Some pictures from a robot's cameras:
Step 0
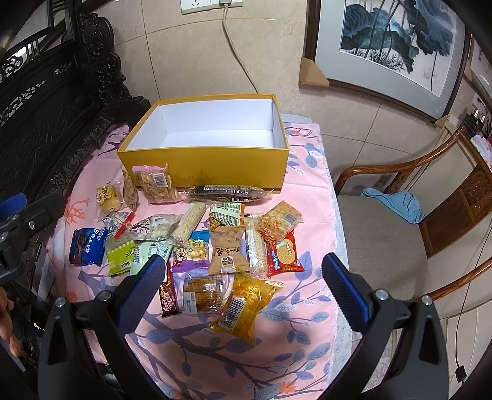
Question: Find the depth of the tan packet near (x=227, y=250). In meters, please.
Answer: 0.288

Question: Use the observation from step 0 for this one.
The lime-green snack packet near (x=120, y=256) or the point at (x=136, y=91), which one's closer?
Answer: lime-green snack packet near (x=120, y=256)

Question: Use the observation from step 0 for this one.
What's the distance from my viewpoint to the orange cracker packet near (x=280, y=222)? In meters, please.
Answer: 0.291

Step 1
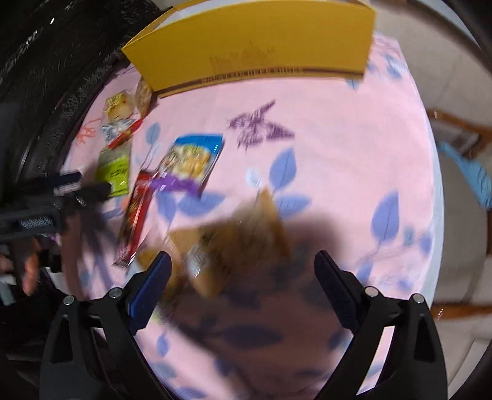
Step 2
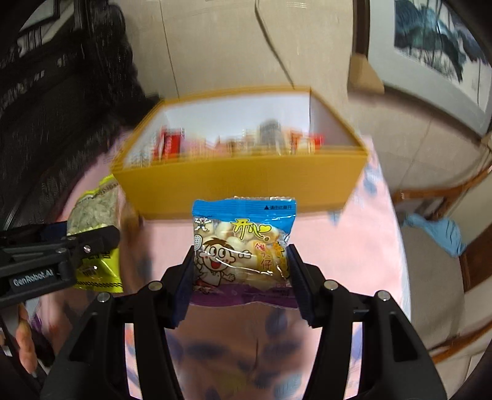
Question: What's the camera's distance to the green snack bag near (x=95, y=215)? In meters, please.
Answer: 0.124

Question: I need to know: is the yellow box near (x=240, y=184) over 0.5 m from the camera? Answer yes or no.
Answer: no

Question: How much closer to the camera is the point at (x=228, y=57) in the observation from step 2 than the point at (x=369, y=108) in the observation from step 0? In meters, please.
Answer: 0.134

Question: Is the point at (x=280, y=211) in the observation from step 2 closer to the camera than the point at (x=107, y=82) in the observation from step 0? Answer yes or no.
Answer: yes

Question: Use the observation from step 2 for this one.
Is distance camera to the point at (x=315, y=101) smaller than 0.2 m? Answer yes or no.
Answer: no

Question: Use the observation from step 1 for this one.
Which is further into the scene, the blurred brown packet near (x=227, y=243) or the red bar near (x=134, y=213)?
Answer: red bar

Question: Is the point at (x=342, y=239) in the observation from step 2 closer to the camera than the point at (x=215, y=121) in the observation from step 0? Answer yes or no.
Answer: yes

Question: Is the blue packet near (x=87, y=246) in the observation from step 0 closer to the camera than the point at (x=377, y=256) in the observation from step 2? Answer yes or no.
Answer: no

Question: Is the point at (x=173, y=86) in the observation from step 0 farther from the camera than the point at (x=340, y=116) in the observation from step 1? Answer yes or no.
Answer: yes

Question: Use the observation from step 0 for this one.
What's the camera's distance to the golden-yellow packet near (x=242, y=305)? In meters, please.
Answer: 0.227

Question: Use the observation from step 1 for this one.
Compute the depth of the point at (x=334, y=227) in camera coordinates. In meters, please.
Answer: 0.147

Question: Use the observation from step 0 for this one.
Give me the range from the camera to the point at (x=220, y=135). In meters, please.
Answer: 0.503

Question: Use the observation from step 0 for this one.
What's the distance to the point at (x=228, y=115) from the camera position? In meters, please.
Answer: 0.475

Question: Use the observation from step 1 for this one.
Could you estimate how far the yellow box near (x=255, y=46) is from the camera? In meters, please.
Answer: 0.166

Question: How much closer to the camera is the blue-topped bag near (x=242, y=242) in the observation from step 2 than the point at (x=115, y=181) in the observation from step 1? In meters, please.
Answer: 0.097

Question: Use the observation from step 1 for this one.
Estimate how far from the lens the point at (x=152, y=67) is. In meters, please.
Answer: 0.192

